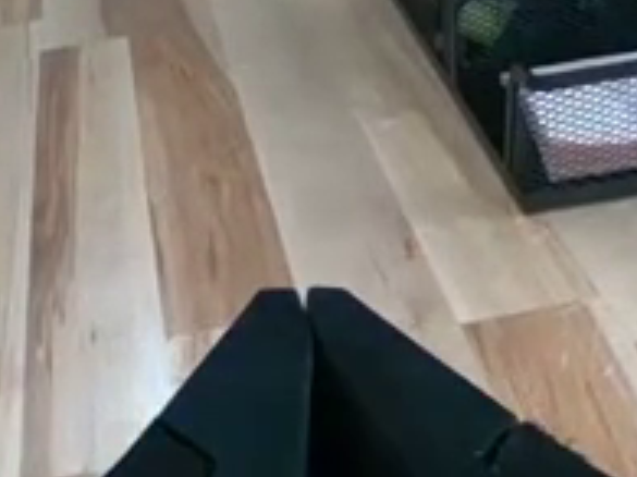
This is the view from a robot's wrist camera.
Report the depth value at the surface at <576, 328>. 32.2 centimeters
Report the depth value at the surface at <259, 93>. 44.8 centimeters
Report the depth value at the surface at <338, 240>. 36.3 centimeters
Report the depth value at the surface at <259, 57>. 47.2 centimeters
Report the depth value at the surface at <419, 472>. 7.0 centimeters
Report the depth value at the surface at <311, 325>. 9.5 centimeters
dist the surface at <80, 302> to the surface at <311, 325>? 26.1 centimeters
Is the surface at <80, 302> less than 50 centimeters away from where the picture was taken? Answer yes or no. yes
